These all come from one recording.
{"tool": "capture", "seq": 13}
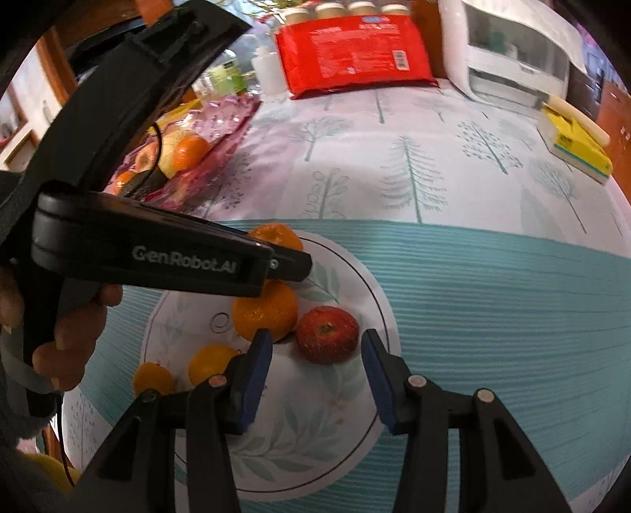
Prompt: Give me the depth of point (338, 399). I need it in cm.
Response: Approx. 12.4 centimetres.

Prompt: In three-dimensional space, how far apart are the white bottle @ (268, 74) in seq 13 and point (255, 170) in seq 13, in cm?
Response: Approx. 35.3 centimetres.

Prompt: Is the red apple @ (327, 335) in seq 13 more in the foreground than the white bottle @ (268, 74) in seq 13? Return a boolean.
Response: True

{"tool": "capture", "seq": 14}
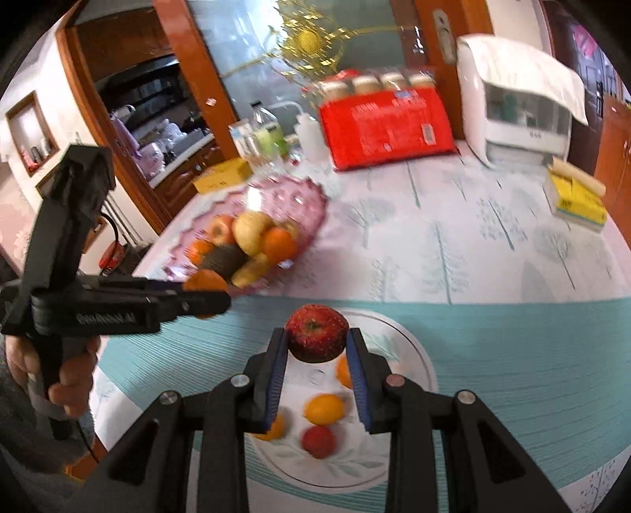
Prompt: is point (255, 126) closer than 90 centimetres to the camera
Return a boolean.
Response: True

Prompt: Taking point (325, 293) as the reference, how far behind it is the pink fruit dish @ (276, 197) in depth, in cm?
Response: Approx. 11.4 centimetres.

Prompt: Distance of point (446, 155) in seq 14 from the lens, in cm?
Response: Approx. 45.7 centimetres.

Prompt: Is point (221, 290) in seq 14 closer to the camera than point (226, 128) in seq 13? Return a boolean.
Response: True

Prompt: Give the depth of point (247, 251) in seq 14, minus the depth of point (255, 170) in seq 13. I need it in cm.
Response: 8.4 centimetres.

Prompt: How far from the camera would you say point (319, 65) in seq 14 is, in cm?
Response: Approx. 47.2 centimetres.

